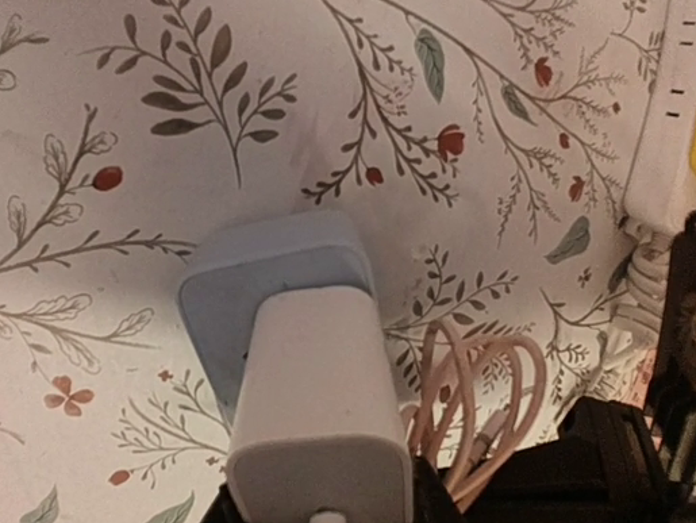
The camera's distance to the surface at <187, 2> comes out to 95 mm.
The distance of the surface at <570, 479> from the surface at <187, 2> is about 158 mm.
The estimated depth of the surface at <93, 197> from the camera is 101 mm.
